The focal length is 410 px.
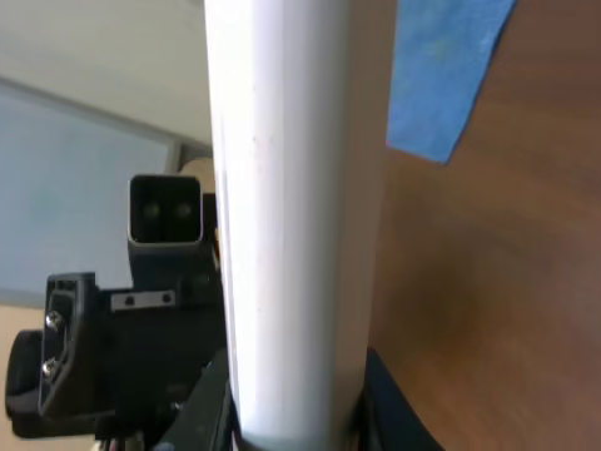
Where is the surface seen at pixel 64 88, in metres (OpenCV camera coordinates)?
(-0.640, -0.372, 1.098)

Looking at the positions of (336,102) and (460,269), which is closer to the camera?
(336,102)

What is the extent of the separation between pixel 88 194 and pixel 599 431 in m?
1.196

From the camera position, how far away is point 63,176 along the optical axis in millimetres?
1101

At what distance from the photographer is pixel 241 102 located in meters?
0.056

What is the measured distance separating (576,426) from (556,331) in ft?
0.182

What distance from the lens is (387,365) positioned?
0.396 metres

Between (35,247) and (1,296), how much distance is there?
0.141 meters

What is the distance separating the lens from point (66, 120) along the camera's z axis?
43.80 inches

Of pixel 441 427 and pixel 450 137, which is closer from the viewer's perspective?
pixel 441 427

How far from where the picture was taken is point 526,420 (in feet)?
0.886

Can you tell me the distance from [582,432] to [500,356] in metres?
0.066

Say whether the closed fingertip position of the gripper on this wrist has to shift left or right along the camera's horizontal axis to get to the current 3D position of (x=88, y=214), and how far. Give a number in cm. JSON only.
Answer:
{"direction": "left", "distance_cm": 59.0}

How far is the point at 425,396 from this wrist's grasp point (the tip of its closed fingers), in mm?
294

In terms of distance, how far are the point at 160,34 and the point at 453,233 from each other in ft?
3.509

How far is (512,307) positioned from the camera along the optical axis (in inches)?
11.63

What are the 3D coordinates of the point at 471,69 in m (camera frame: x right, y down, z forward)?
(0.156, -0.142, 0.377)

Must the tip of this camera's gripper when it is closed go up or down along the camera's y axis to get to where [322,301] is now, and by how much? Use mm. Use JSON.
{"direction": "up", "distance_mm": 20}

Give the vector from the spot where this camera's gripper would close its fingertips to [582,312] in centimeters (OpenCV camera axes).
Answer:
(17.6, 2.2, 15.5)

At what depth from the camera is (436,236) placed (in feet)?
1.234

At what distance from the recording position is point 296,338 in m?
0.066

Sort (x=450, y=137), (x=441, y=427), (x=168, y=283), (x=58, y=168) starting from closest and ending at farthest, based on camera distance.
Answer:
(x=168, y=283)
(x=441, y=427)
(x=450, y=137)
(x=58, y=168)

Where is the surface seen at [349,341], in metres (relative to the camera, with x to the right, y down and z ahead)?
(0.008, 0.020, 0.071)

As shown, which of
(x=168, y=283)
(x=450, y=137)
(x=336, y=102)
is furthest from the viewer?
(x=450, y=137)

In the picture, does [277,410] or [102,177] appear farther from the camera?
[102,177]

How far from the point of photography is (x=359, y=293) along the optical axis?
6.9 centimetres

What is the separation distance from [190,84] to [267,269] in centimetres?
125.7
